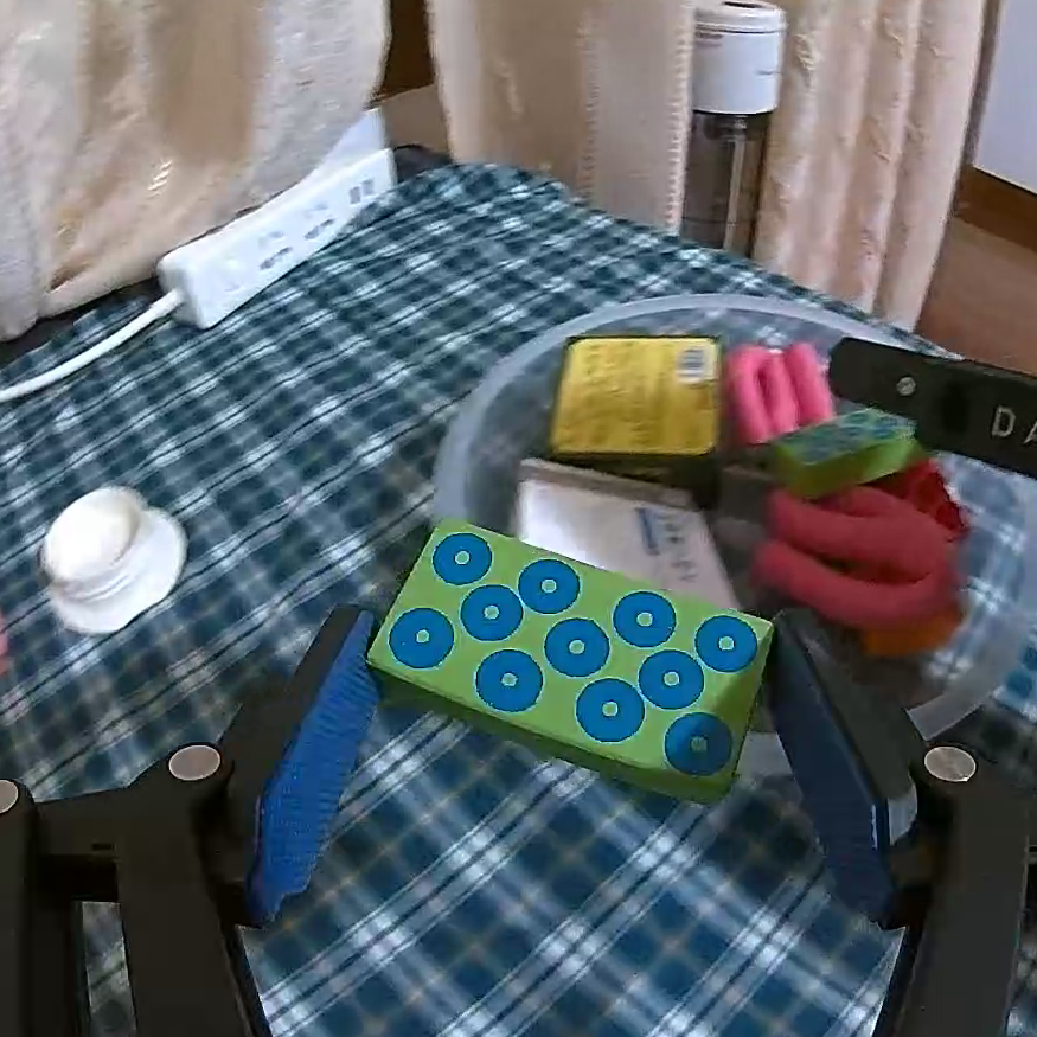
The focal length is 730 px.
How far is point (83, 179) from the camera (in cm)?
37.6
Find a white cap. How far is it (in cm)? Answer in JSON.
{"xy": [111, 558], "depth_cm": 23.5}
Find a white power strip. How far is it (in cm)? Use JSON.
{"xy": [277, 238], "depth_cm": 41.4}
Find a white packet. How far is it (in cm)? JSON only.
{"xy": [627, 541], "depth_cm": 21.7}
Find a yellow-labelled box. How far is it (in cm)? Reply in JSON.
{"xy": [639, 398], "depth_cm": 27.0}
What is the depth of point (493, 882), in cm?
17.4
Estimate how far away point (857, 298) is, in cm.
130.8
